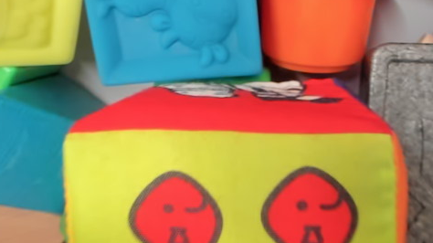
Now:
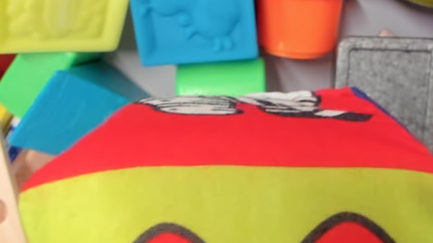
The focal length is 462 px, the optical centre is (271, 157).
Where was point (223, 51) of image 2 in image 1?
[214, 64]
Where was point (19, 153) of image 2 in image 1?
out of view
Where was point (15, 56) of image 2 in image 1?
out of view
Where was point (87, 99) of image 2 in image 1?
[32, 129]
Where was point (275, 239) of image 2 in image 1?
moved
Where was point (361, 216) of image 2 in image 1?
moved
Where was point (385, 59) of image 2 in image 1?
out of view
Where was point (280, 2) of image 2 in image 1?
out of view
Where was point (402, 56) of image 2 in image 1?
out of view
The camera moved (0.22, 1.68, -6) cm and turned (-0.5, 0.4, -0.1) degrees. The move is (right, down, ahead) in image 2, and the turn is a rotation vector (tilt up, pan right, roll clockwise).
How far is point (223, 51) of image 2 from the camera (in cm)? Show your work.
Same point in image 1: (214, 64)
Lens distortion: small
Corrected for the turn = (214, 64) rotated by (0.5, -0.4, 0.1) degrees = (211, 60)
Shift in x = 211 - 223 = -12 px
Pixels from centre = 211 - 271 = -60 px
Depth = (focal length · move right - pixels from centre · move ahead) / shift = (462 · 0.22 - (-60) · (-6)) / (-12) = (101.64 - 360) / (-12) = -258.36 / (-12) = 21.5 cm
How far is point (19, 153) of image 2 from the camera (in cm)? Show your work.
Same point in image 1: out of view, so can't triangulate
Depth ≈ 25.5 cm
